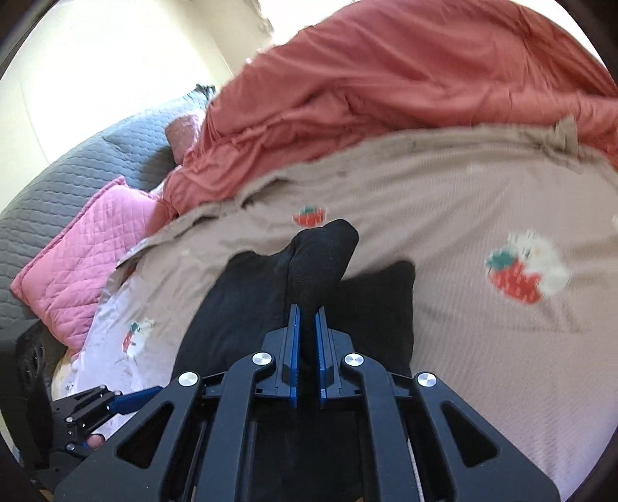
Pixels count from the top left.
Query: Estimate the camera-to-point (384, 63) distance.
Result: 371 millimetres
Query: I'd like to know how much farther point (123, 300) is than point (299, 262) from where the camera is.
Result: 295 millimetres
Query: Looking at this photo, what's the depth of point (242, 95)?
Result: 490 millimetres
